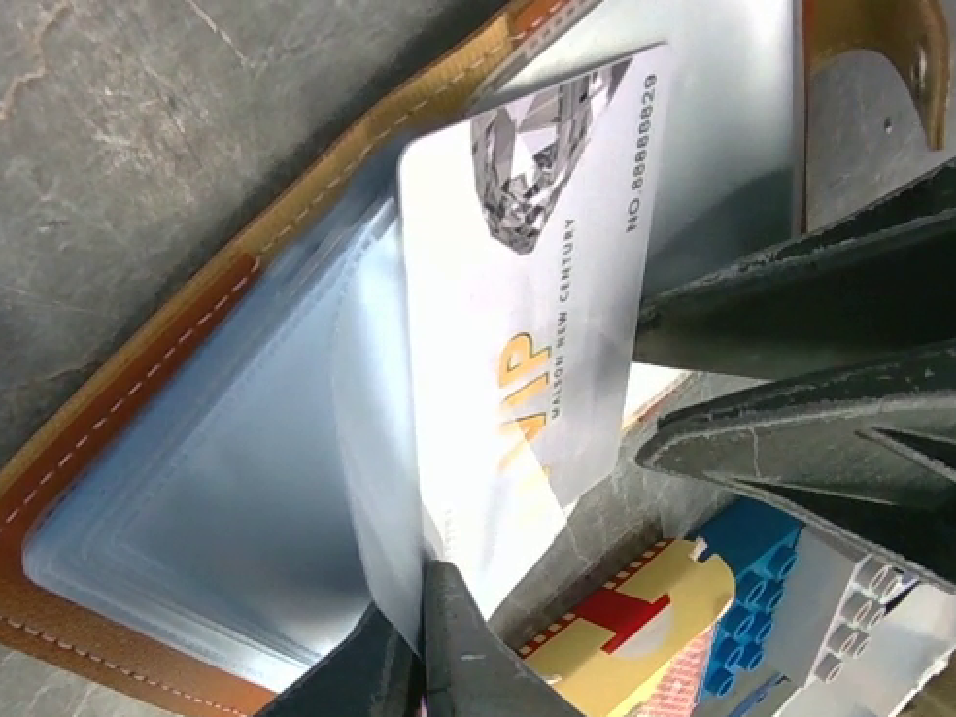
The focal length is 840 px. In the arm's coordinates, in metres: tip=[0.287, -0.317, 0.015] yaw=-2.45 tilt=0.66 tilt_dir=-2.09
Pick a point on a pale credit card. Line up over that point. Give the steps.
Pale credit card: pixel (525, 185)
Spot straight below the gripper: (381, 540)
Error right in the picture: about 0.020 m
Error up in the picture: about 0.065 m
Picture right, in the arm's axes = (cos(yaw), sin(yaw)) = (cos(-2.45), sin(-2.45)) = (-0.770, -0.638)
Picture up, in the arm's axes = (-sin(yaw), cos(yaw)) = (0.638, -0.770)
Move = error right * picture right + error up * picture up = 0.020 * (-0.770, -0.638) + 0.065 * (0.638, -0.770) = (0.026, -0.063) m
Target = tip + move = (0.287, -0.317) + (0.026, -0.063) = (0.313, -0.380) m
Distance to move = sqrt(0.026^2 + (-0.063)^2) = 0.068 m
Lined up before moving (within 0.02 m)? 0.068 >= 0.02, so no
